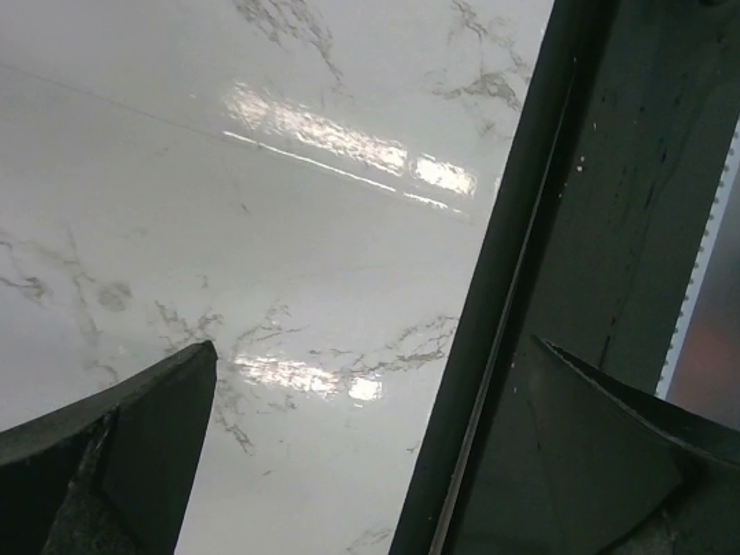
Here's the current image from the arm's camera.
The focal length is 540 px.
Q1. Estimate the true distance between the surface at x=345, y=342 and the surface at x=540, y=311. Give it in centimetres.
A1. That's roughly 11.7 centimetres.

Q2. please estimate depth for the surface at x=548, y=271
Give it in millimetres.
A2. Its depth is about 308 millimetres.

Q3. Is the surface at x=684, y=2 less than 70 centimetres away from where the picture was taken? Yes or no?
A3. Yes.

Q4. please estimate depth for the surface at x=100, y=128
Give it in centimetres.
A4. About 22.2 centimetres.

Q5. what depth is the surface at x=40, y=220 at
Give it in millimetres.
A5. The surface at x=40, y=220 sits about 219 millimetres away.

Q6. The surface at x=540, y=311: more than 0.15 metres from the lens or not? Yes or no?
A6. Yes.

